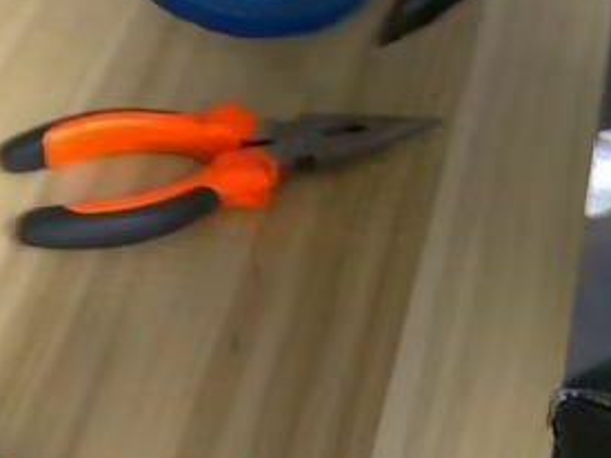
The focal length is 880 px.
Q: Looking at this photo, what's the depth of pixel <192, 299>?
A: The distance between the camera and pixel <192, 299> comes out to 10.0 inches.
Q: Looking at this photo, what's the depth of pixel <132, 287>?
A: The distance between the camera and pixel <132, 287> comes out to 10.0 inches.
Q: Looking at this photo, what's the depth of pixel <414, 12>?
A: The distance between the camera and pixel <414, 12> comes out to 12.0 inches.
